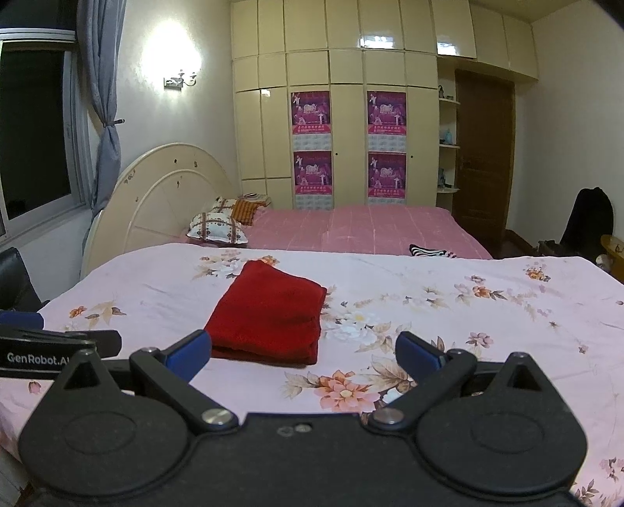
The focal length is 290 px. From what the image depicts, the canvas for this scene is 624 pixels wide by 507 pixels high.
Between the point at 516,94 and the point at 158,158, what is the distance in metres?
3.777

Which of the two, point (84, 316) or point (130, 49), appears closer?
point (84, 316)

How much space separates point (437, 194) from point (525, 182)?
47.73 inches

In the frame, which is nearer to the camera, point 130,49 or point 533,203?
point 130,49

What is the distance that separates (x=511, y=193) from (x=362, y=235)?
105.90 inches

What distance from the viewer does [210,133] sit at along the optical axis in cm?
222.8

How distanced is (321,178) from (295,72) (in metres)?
1.125

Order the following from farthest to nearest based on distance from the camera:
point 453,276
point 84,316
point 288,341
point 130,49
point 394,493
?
point 130,49
point 453,276
point 84,316
point 288,341
point 394,493

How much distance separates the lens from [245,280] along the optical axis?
0.638 metres

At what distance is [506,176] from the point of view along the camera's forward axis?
279.2 centimetres

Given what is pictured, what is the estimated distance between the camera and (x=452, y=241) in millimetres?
1504

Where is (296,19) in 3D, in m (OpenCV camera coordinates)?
(-0.066, -2.416, 2.096)

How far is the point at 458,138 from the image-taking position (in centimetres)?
273.1

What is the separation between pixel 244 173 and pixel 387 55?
1.902 m

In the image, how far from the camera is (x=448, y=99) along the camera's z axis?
2.438 metres

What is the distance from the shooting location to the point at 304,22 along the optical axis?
210.2cm

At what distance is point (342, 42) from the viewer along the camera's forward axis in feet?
7.078

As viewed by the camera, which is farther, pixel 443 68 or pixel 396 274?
pixel 443 68

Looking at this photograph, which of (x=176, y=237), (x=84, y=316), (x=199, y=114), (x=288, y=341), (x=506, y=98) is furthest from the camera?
(x=506, y=98)

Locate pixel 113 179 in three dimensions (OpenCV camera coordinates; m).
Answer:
(-0.943, -0.420, 1.170)

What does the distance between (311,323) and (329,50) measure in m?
2.757

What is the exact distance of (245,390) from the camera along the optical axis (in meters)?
0.404

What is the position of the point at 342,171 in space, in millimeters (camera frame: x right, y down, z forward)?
(380, -922, 2751)
